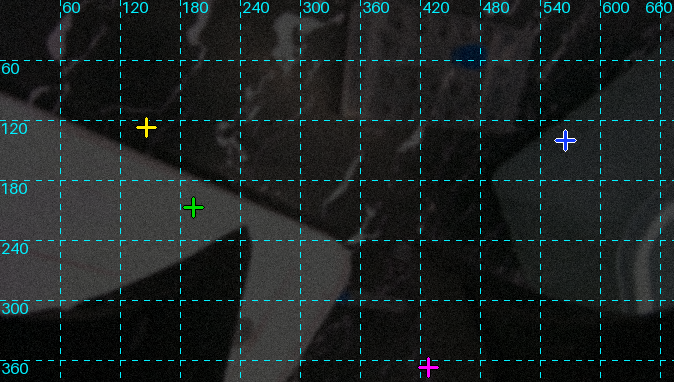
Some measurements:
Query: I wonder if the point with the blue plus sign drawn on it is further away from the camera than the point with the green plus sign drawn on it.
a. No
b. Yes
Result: b. Yes
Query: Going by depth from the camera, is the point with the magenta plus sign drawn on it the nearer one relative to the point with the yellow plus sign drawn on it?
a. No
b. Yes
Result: a. No
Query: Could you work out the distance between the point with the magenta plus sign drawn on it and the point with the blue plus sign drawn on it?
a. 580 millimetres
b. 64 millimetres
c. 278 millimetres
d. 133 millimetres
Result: c. 278 millimetres
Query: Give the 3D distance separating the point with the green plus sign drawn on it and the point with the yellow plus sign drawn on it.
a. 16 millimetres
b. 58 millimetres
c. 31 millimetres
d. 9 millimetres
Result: b. 58 millimetres
